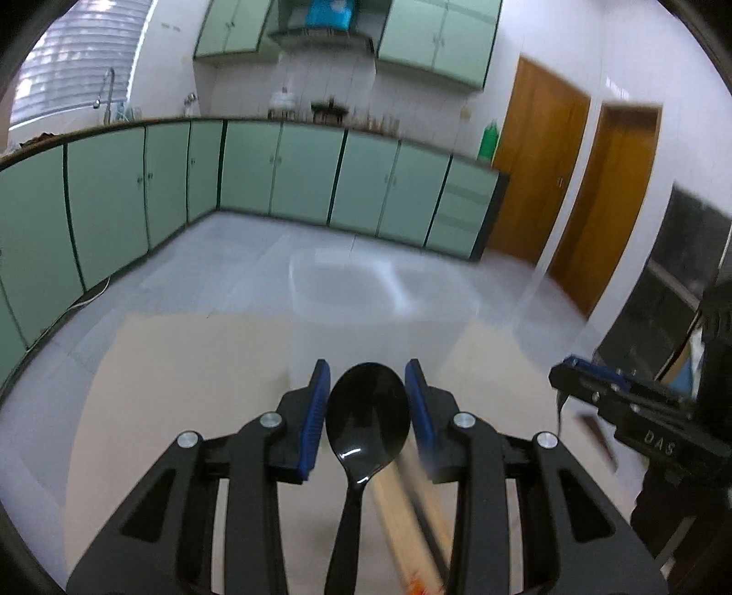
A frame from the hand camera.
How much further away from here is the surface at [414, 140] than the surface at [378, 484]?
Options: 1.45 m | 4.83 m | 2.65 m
1.45 m
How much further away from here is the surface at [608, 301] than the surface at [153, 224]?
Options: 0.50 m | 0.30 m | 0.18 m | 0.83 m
0.50 m
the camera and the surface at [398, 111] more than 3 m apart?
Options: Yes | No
No
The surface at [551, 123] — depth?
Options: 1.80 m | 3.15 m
1.80 m
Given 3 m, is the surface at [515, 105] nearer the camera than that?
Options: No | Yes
Yes
